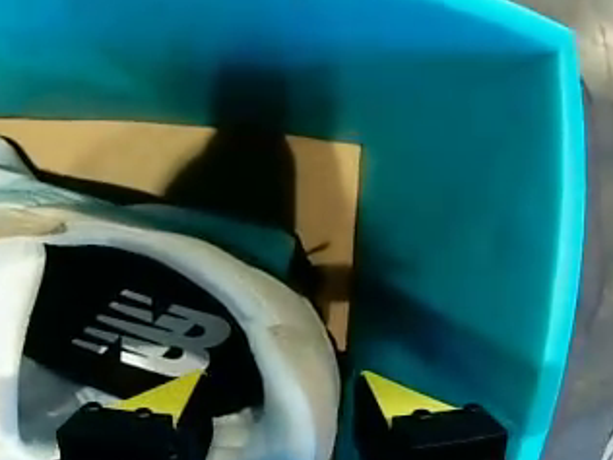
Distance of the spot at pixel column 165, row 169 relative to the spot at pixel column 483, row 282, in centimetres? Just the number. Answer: 14.5
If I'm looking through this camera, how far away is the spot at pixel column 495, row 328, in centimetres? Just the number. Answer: 10.0
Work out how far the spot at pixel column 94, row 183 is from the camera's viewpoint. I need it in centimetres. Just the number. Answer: 17.5
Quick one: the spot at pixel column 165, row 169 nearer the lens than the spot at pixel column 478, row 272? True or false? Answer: False.
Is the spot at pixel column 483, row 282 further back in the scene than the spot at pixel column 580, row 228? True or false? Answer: True.
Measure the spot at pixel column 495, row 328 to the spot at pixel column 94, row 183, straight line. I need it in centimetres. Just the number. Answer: 17.6
